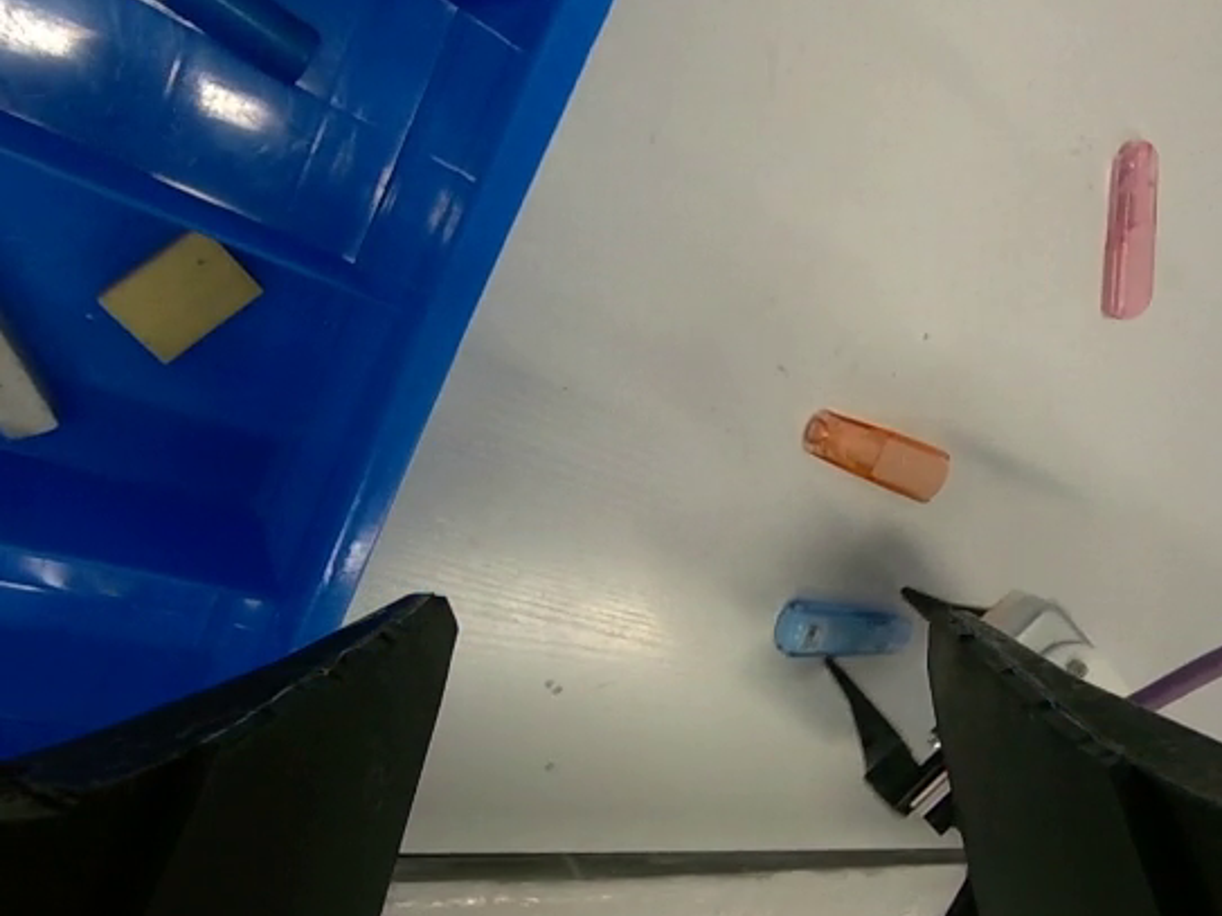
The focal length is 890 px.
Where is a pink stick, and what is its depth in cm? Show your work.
Position in the image: (1128, 228)
Edge pixels: (1125, 319), (1138, 139)
Span in pixels = sqrt((1138 - 1125)**2 + (319 - 139)**2) = 180 px
True span ~ 8.5 cm
Distance = focal length * true span / span in pixels = 890 * 8.5 / 180 = 42.0 cm
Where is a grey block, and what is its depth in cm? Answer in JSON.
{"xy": [19, 392], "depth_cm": 21.1}
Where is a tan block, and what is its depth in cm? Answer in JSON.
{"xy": [181, 295], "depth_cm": 22.7}
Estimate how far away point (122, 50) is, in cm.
21.1
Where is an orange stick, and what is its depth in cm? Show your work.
Position in the image: (878, 455)
Edge pixels: (864, 481), (885, 428)
Span in pixels = sqrt((885 - 864)**2 + (481 - 428)**2) = 57 px
True span ~ 2.5 cm
Distance = focal length * true span / span in pixels = 890 * 2.5 / 57 = 39.0 cm
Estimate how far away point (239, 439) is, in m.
0.257
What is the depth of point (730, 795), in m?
0.450
